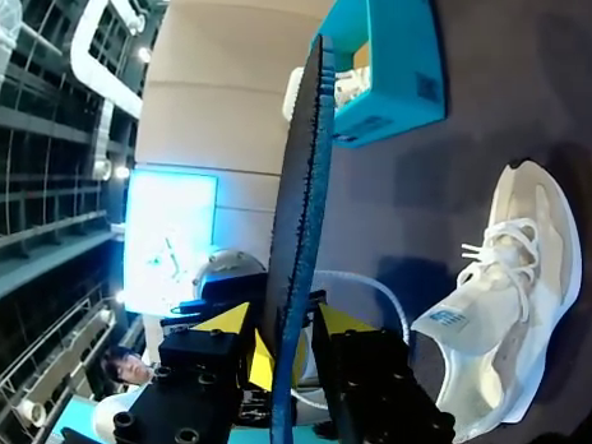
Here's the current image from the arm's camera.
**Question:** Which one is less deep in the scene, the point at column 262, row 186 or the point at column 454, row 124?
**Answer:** The point at column 454, row 124.

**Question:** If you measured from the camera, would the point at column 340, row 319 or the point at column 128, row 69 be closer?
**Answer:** The point at column 340, row 319.

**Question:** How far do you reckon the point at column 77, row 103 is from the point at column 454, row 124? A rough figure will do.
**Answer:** 6.4 m.

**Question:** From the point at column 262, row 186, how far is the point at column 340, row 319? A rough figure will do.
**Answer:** 2.0 m.

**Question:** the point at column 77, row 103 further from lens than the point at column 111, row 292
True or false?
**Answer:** False.

